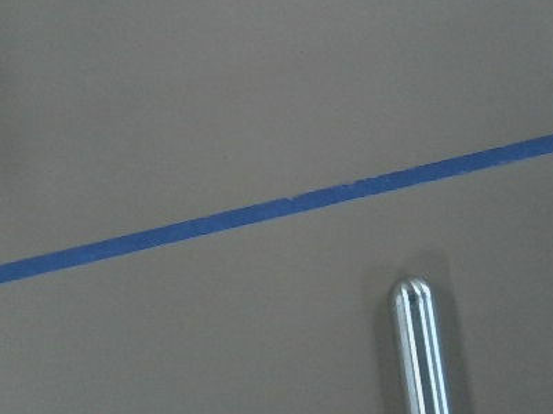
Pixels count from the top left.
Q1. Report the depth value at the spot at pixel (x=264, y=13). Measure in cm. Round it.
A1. 31

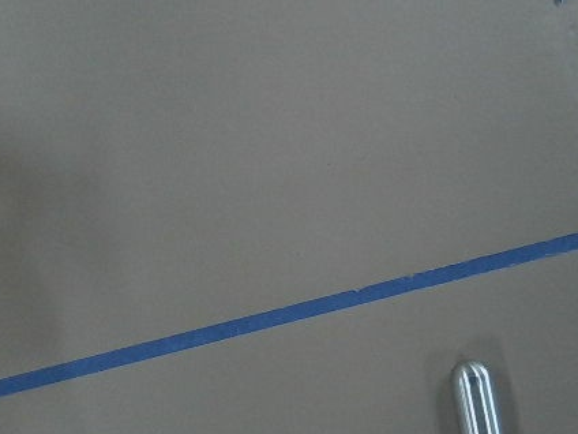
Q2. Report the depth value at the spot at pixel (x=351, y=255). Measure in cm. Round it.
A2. 38

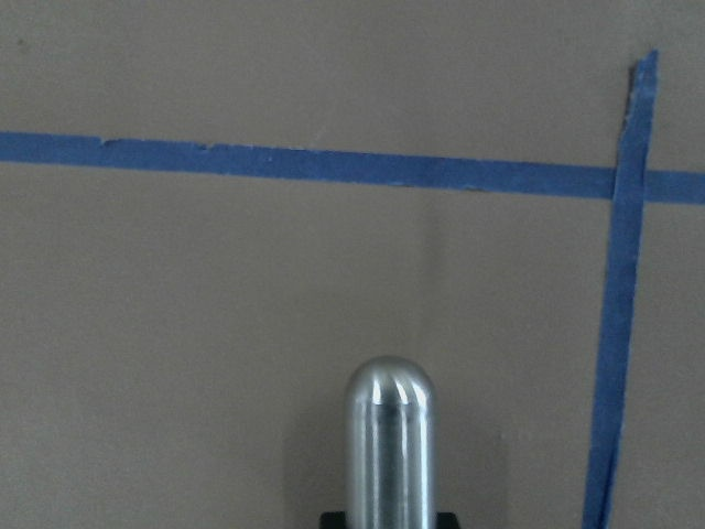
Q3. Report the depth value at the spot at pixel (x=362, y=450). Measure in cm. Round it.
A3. 16

